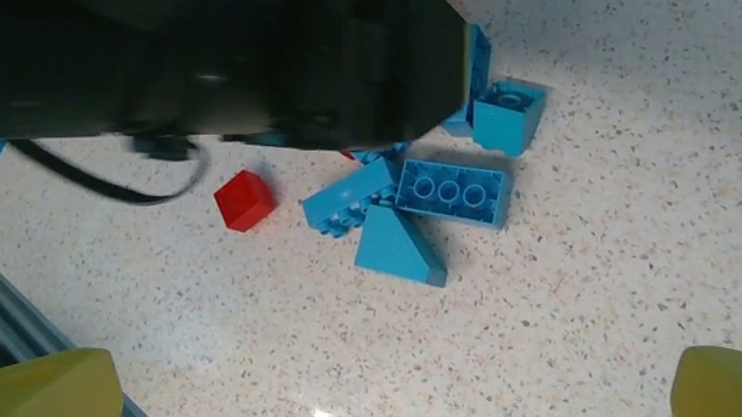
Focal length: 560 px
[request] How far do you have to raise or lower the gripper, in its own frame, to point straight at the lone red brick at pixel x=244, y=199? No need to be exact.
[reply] The gripper's vertical error to the lone red brick at pixel x=244, y=199, expressed in its own frame, is 12 cm down.
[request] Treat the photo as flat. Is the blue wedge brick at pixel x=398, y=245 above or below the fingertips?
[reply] In the photo, the blue wedge brick at pixel x=398, y=245 is above the fingertips.
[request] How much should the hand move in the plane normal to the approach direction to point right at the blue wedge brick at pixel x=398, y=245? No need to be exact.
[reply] The alignment correction needed for the blue wedge brick at pixel x=398, y=245 in the end effector's frame is 1 cm right and 11 cm down.
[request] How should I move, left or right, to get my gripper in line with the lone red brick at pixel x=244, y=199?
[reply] Going by the photo, left.
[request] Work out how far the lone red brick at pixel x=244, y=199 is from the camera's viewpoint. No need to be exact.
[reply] About 39 cm from the camera.
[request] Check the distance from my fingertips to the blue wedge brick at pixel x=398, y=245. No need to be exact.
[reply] About 23 cm from the blue wedge brick at pixel x=398, y=245.
